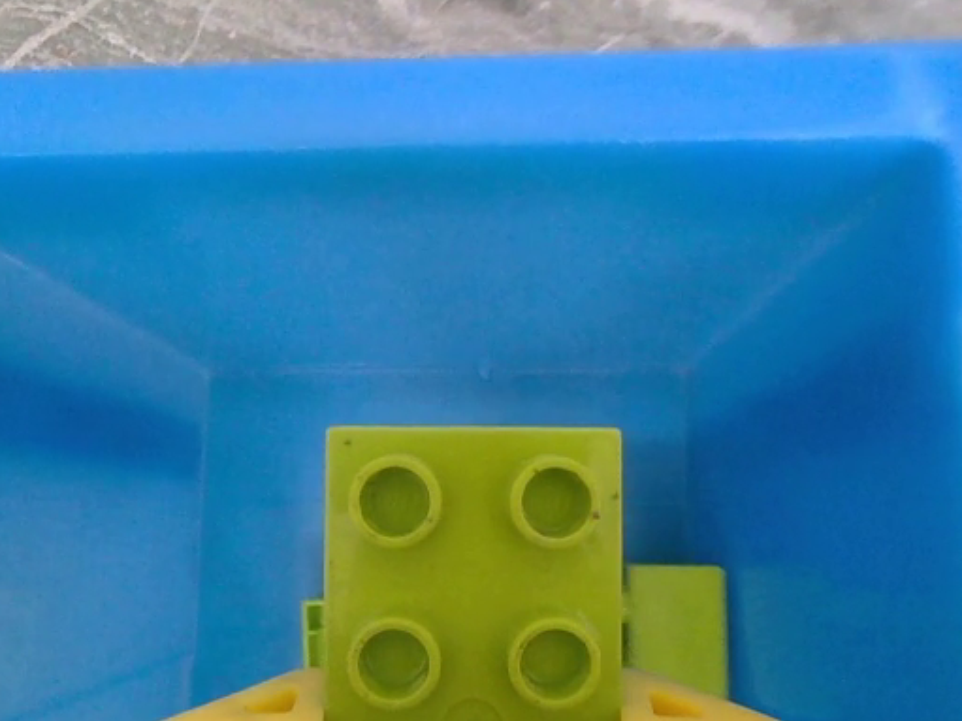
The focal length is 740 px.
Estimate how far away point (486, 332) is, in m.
0.15
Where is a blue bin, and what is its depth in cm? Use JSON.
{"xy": [36, 454], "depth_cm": 12.7}
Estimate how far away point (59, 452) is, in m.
0.13
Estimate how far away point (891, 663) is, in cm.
9.2
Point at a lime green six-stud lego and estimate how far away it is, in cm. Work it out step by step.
Location: (475, 624)
Edges: (324, 656), (622, 656)
Size in the image = 622 − 324 = 298 px
Physical size ≈ 3.1 cm
Depth = focal length × physical size ÷ size in the image = 740 × 3.1 ÷ 298 = 7.7 cm
